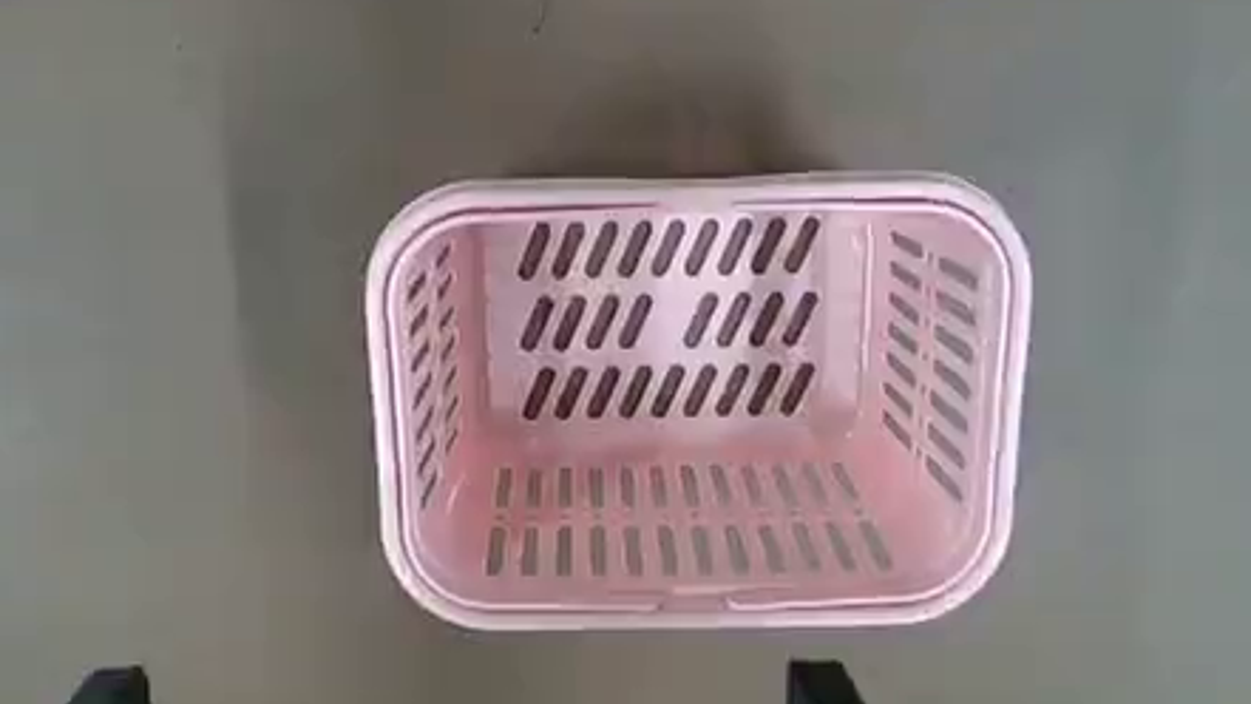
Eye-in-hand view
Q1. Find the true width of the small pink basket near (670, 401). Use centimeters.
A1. 27.2 centimeters.

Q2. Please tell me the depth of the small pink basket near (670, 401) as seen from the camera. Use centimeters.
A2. 62.2 centimeters.

